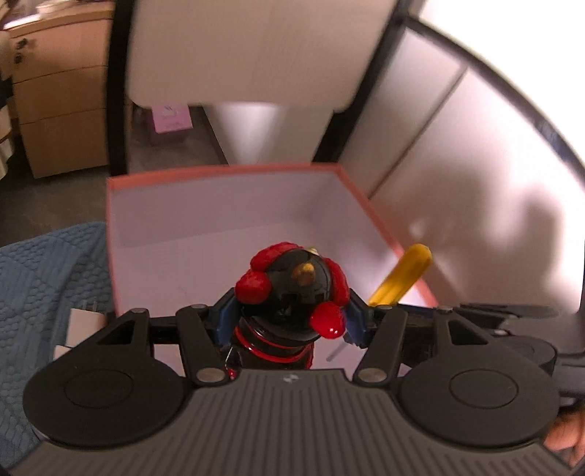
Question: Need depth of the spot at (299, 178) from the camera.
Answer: around 13.6 inches

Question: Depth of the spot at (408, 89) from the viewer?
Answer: around 11.1 inches

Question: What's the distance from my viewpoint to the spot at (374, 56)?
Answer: around 11.1 inches

